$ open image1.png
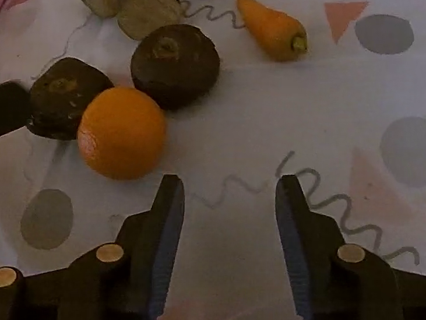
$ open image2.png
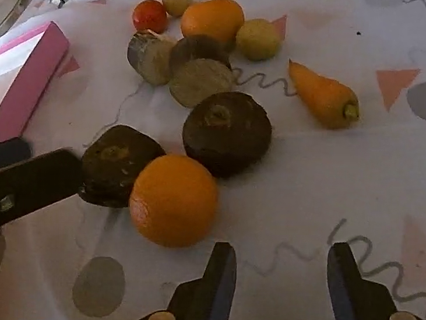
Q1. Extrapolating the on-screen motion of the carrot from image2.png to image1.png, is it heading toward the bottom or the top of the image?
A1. the top

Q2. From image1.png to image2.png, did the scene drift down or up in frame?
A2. down

